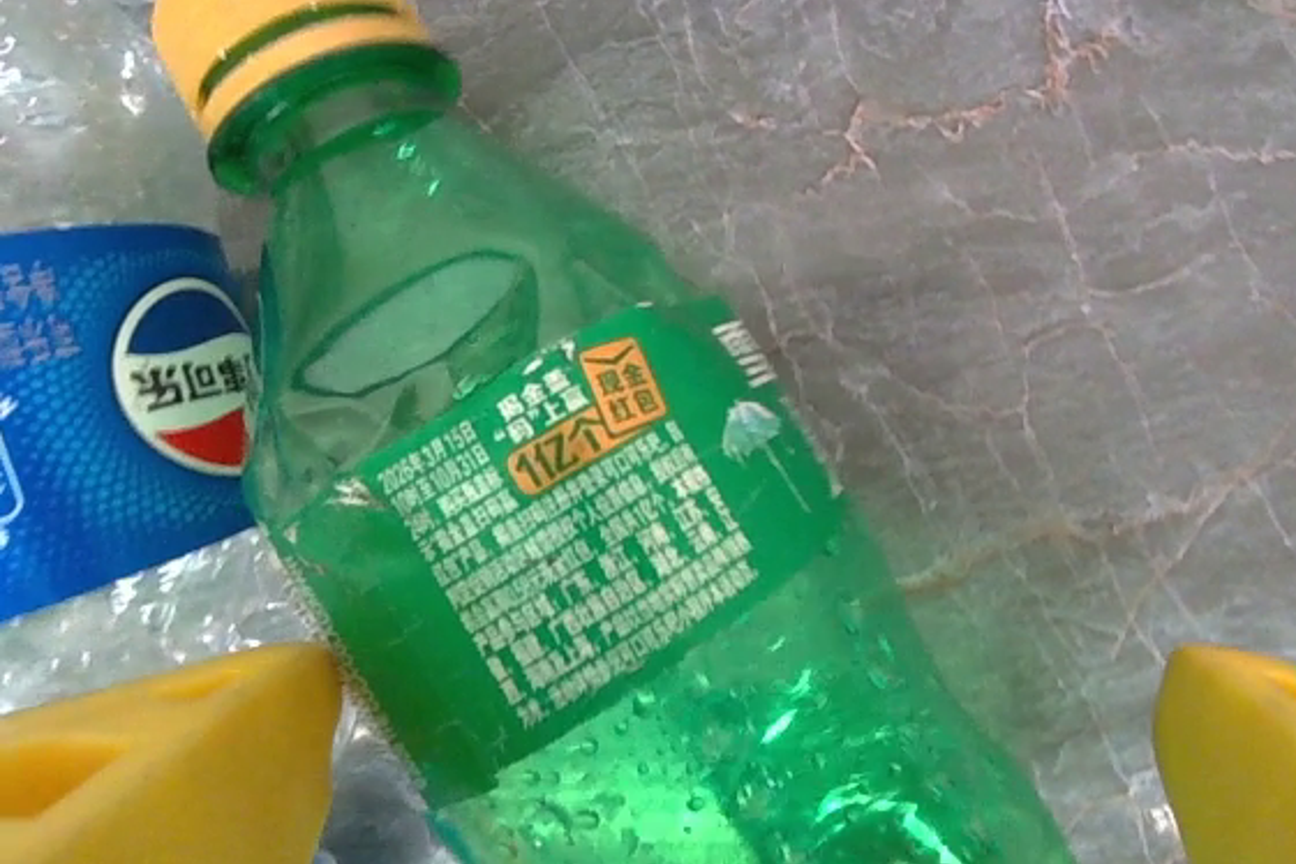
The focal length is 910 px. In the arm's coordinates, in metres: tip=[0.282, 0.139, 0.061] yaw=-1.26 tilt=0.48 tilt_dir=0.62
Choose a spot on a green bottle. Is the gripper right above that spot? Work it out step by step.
Green bottle: pixel (624, 587)
Going straight down, the gripper lands at: (752, 688)
Gap right in the image ≈ -0.011 m
Gap up in the image ≈ 0.013 m
Image right, in the arm's axes = (cos(yaw), sin(yaw)) = (cos(-1.26), sin(-1.26)) = (0.306, -0.952)
Image up, in the arm's axes = (-sin(yaw), cos(yaw)) = (0.952, 0.306)
Move = gap right * image right + gap up * image up = -0.011 * (0.306, -0.952) + 0.013 * (0.952, 0.306) = (0.009, 0.014) m
Goal = tip + move = (0.282, 0.139) + (0.009, 0.014) = (0.291, 0.153) m
Length of the move = sqrt(0.009^2 + 0.014^2) = 0.017 m
Lined up (within 0.02 m)? 0.017 < 0.02, so yes
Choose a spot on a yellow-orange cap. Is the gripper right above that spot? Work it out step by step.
Yellow-orange cap: pixel (282, 10)
Going straight down, the gripper lands at: (752, 688)
Gap right in the image ≈ -0.054 m
Gap up in the image ≈ 0.074 m
Image right, in the arm's axes = (cos(yaw), sin(yaw)) = (cos(-1.26), sin(-1.26)) = (0.306, -0.952)
Image up, in the arm's axes = (-sin(yaw), cos(yaw)) = (0.952, 0.306)
Move = gap right * image right + gap up * image up = -0.054 * (0.306, -0.952) + 0.074 * (0.952, 0.306) = (0.054, 0.074) m
Goal = tip + move = (0.282, 0.139) + (0.054, 0.074) = (0.336, 0.213) m
Length of the move = sqrt(0.054^2 + 0.074^2) = 0.092 m
Lined up (within 0.02 m)? 0.092 >= 0.02, so no
